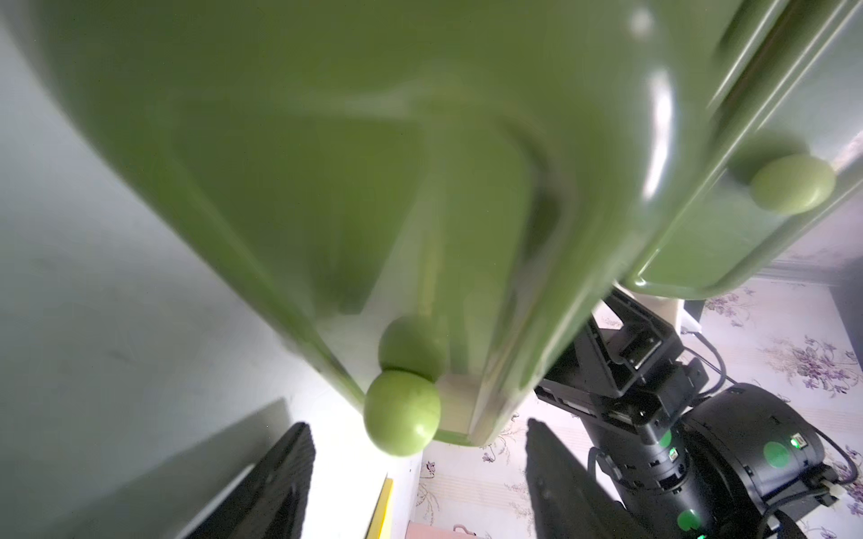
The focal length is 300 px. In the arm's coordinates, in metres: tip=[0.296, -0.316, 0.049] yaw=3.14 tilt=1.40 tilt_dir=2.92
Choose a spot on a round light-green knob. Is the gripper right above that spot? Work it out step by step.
Round light-green knob: at (415, 423)
Spot straight below the gripper: (300, 412)
Offset right in the picture: about -0.003 m
Offset up in the picture: about 0.015 m (measured in the arm's xy plane; from this camera angle, the point appears below the landing spot)
Picture right, in the arm's axes = (cos(yaw), sin(yaw)) = (cos(3.14), sin(3.14)) = (-1.000, 0.002)
Picture up, in the arm's axes = (-sin(yaw), cos(yaw)) = (-0.002, -1.000)
Move = offset right * picture right + offset up * picture up = -0.003 * (-1.000, 0.002) + 0.015 * (-0.002, -1.000) = (0.003, -0.015) m
Target = tip + move = (0.296, -0.316) + (0.003, -0.015) = (0.299, -0.331) m
Distance to move = sqrt(0.003^2 + (-0.015)^2) = 0.015 m
Lined up (within 0.02 m)? 0.015 < 0.02, so yes
